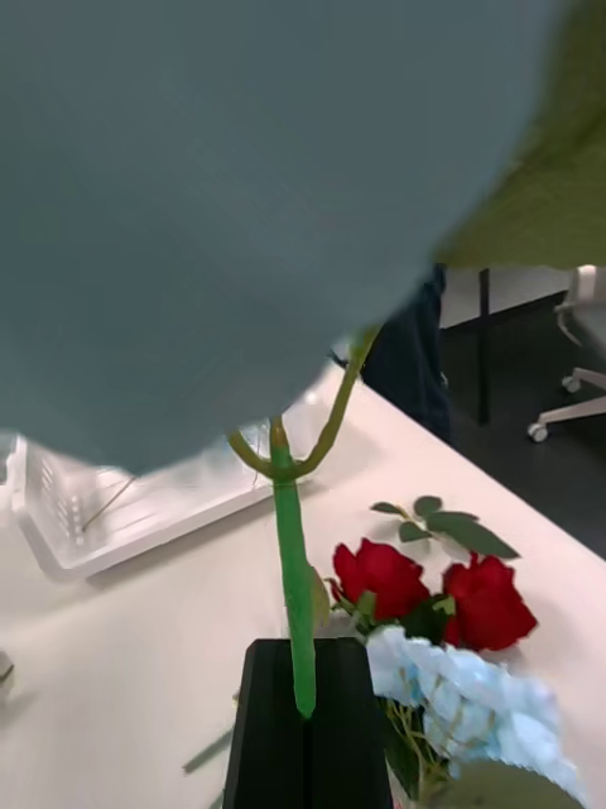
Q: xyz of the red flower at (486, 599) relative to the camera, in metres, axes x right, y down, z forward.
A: (0.152, 0.155, 0.396)
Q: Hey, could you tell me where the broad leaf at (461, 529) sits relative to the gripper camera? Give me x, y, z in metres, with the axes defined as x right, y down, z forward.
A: (0.181, 0.134, 0.543)
